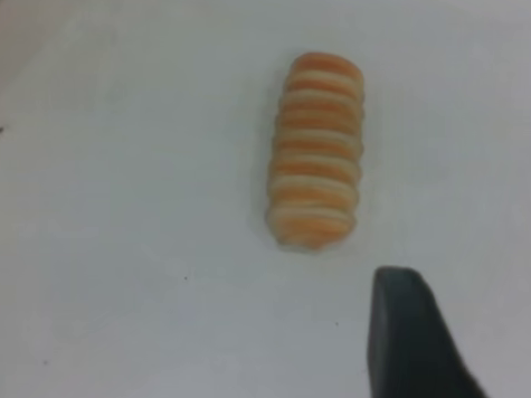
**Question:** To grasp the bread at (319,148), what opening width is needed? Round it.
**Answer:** Approx. 0.06 m.

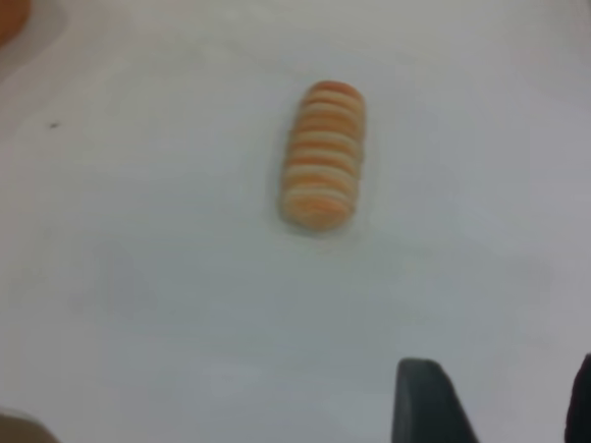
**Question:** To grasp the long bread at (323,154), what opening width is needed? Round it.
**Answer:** Approx. 0.06 m.

